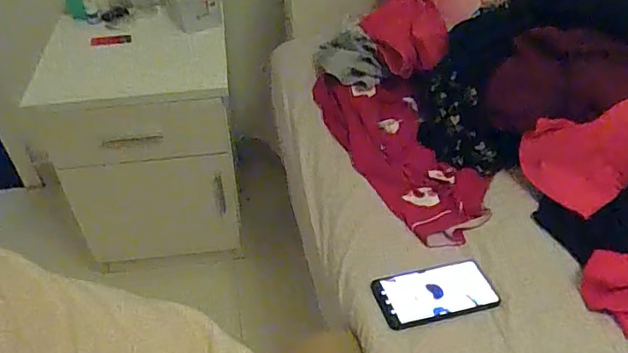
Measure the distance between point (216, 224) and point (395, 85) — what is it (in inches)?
20.86

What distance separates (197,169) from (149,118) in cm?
16.5

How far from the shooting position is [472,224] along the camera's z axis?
82.2 centimetres

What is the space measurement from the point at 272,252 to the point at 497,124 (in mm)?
629

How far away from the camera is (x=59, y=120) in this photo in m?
0.991

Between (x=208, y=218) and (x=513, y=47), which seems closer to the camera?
(x=513, y=47)

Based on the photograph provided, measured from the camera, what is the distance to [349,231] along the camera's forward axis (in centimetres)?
83.4

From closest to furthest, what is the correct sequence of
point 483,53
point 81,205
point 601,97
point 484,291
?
point 484,291 < point 601,97 < point 483,53 < point 81,205

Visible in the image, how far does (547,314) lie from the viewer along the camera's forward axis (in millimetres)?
706

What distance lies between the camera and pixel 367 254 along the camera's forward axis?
2.590ft

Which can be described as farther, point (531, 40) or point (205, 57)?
point (205, 57)

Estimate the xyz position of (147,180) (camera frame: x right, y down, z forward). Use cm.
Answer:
(-35.7, 0.9, 110.4)

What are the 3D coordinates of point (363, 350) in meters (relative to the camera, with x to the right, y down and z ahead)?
(0.062, 0.223, 0.681)

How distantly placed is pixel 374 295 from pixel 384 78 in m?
0.434

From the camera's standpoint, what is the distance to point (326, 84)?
3.244 feet

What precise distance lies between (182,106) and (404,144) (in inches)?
16.62

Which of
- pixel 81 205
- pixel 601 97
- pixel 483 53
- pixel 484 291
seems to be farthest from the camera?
pixel 81 205

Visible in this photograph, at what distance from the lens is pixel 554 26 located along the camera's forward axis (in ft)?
2.858

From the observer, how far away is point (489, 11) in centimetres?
100.7

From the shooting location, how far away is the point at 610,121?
0.820 meters

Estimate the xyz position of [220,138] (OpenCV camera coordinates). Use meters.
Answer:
(-0.195, -0.079, 1.074)

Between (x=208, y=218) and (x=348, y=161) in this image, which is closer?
(x=348, y=161)

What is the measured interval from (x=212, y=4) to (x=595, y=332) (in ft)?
2.876
